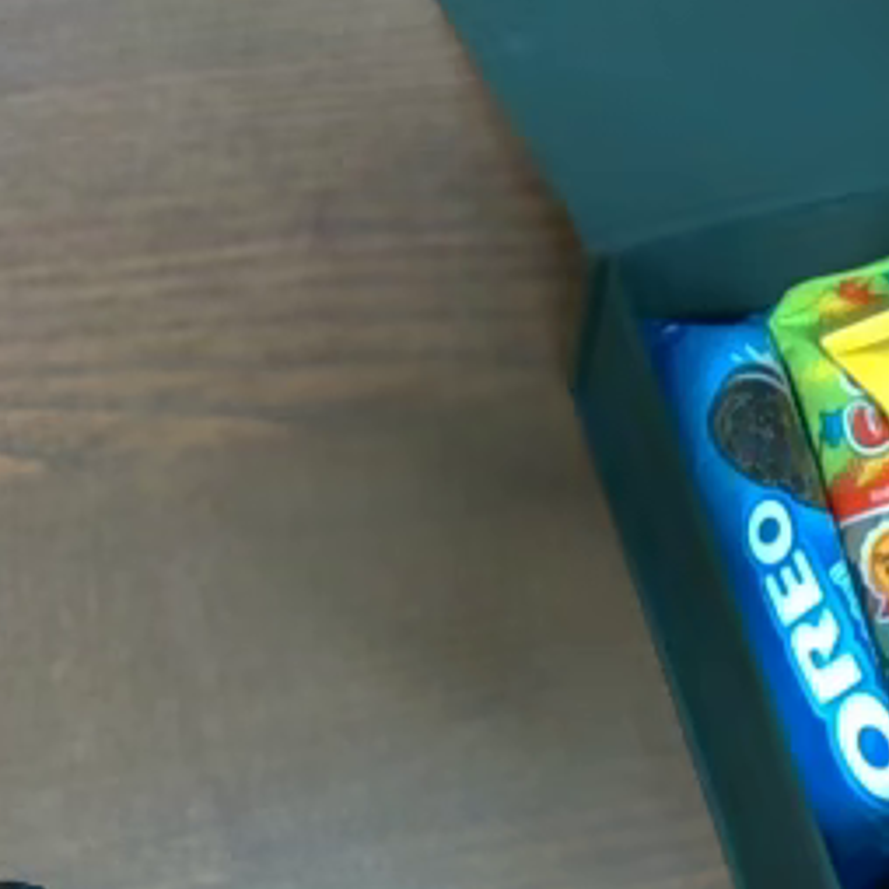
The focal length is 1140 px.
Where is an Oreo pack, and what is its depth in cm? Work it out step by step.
Position in the image: (750, 456)
Edge pixels: (700, 327), (876, 880)
Size in pixels = sqrt((876 - 700)^2 + (880 - 327)^2) = 580 px
Actual size ≈ 15.9 cm
Depth = focal length * actual size / size in pixels = 1140 * 15.9 / 580 = 31.3 cm
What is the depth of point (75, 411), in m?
0.353
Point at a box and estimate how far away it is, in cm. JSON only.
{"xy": [789, 106], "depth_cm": 34.0}
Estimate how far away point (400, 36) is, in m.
0.405
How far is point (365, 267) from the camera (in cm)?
37.6
